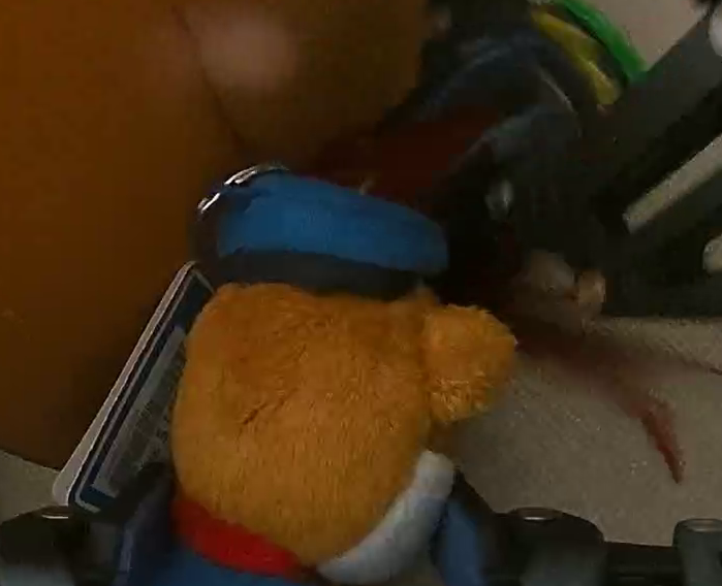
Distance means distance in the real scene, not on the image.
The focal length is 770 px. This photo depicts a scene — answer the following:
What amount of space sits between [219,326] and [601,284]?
0.062 m

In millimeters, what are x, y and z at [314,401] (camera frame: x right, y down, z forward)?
(-7, 17, 118)

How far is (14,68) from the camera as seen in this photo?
112mm

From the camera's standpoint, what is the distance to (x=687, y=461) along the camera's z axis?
0.552 feet

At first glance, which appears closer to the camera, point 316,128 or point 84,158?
point 84,158

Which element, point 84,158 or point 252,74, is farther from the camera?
point 252,74

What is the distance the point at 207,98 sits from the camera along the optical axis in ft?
0.503

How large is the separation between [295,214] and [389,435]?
4.1cm

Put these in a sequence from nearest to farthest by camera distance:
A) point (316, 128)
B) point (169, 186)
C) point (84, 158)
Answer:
point (84, 158) → point (169, 186) → point (316, 128)

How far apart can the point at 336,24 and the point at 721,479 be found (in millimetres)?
140

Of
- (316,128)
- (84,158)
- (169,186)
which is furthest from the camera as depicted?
(316,128)

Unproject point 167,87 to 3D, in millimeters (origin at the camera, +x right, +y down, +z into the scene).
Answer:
(-37, -40, 143)

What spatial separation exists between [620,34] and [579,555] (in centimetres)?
15.2

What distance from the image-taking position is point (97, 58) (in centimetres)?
12.5

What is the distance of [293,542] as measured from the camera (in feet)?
0.381

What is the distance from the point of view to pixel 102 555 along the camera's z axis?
0.098 m

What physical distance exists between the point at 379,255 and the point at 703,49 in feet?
0.208

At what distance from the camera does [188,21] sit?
13.7cm

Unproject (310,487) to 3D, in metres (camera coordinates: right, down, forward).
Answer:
(-0.008, 0.030, 0.115)

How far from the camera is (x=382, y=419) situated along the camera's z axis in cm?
11.9

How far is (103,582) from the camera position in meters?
0.094

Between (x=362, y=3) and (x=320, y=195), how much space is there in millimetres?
66
